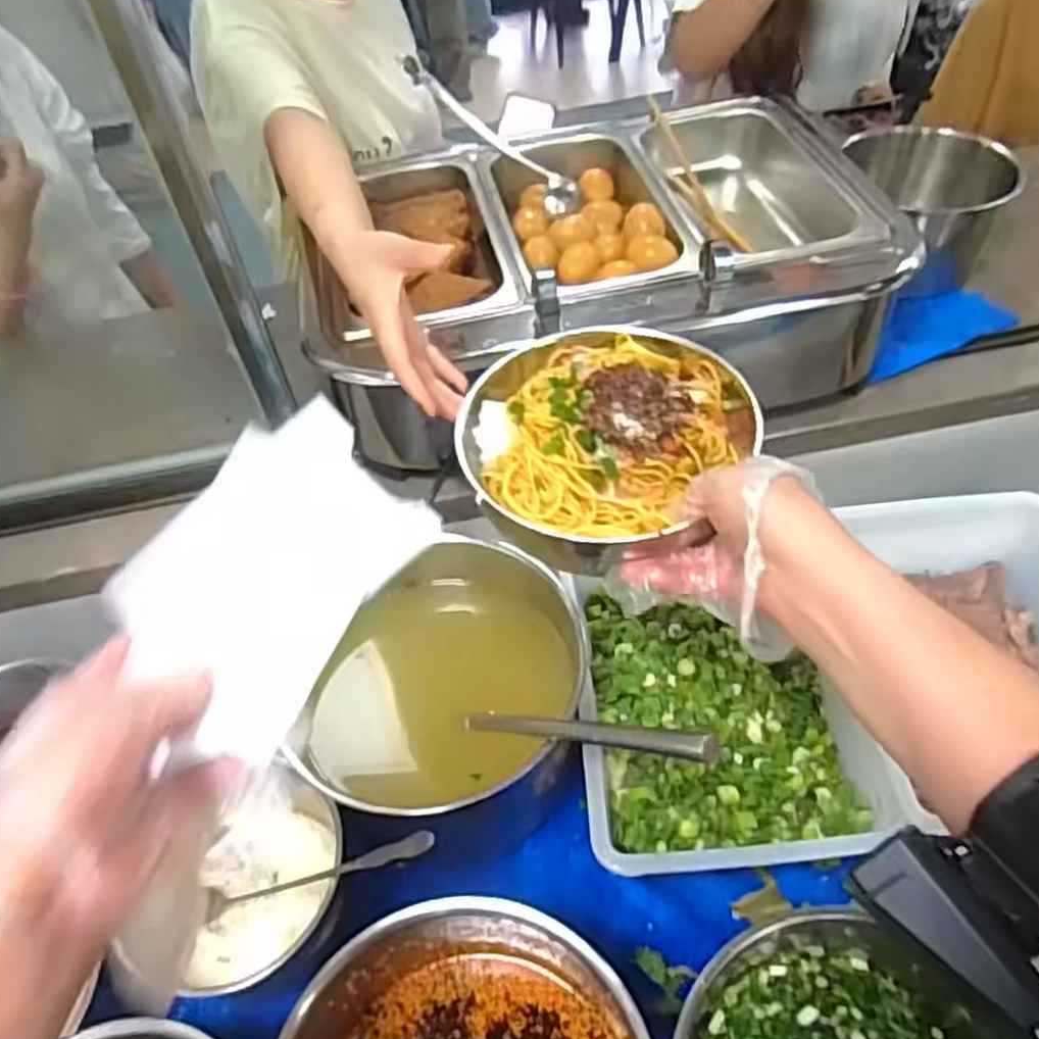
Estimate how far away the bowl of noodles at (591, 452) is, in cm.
48.5
